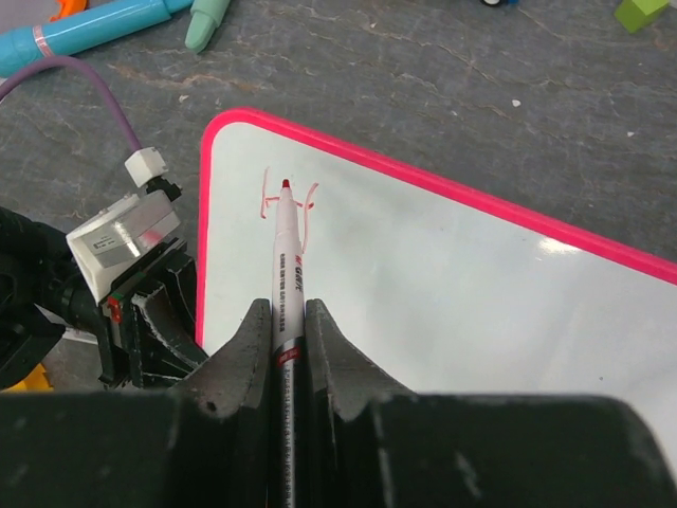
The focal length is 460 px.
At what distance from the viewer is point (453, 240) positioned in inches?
7.72

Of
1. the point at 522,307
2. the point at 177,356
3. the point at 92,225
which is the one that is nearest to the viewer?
the point at 522,307

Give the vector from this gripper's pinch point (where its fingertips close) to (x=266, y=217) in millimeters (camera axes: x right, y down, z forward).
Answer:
(-21, -36, 79)

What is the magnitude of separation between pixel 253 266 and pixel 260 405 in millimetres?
175

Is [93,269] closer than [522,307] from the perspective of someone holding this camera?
No

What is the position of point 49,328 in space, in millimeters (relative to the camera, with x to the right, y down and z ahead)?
(-218, 56, 323)

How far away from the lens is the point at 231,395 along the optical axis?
7.3 cm

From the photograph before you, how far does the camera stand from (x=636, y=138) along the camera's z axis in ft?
1.376

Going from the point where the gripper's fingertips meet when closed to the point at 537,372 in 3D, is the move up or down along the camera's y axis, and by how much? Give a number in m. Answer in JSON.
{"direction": "down", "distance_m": 0.036}

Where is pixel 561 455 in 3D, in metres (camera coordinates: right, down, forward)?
(0.015, 0.014, 0.033)

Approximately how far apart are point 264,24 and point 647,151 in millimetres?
377

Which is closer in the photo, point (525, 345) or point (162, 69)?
point (525, 345)

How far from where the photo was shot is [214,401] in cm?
7.0

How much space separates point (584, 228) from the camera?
1.341 ft

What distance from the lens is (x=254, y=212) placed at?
228 millimetres

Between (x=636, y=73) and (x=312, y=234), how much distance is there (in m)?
0.377

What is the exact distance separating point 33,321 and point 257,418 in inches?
12.34

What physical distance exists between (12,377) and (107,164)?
233 mm

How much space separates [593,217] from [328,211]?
0.297m

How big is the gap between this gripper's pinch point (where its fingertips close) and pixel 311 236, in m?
0.079

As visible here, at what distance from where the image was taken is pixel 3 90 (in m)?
0.322

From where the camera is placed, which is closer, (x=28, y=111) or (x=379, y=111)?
(x=379, y=111)

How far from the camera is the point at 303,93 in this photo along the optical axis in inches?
17.82

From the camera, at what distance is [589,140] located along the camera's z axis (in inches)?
16.63

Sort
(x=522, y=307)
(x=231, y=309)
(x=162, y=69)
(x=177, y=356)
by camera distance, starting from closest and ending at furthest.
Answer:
(x=522, y=307) < (x=231, y=309) < (x=177, y=356) < (x=162, y=69)

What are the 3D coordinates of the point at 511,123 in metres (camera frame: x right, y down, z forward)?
(0.156, -0.119, 0.431)

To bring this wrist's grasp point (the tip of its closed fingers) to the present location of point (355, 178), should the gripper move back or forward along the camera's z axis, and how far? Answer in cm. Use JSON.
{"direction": "forward", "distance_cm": 4.9}
